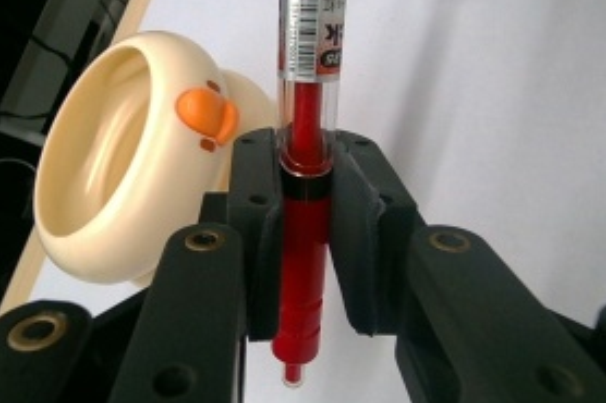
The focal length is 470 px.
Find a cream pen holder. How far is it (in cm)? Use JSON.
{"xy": [155, 112], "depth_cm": 15.4}
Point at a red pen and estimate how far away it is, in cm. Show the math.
Pixel: (306, 203)
Opposite edges: (280, 142), (332, 145)
Span in the image = √((332 − 280)² + (145 − 142)²) = 52 px
Physical span ≈ 1.1 cm
Depth = focal length × physical span ÷ span in the image = 470 × 1.1 ÷ 52 = 9.9 cm
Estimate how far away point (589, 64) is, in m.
0.165
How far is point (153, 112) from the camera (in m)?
0.154
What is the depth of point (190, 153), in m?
0.153
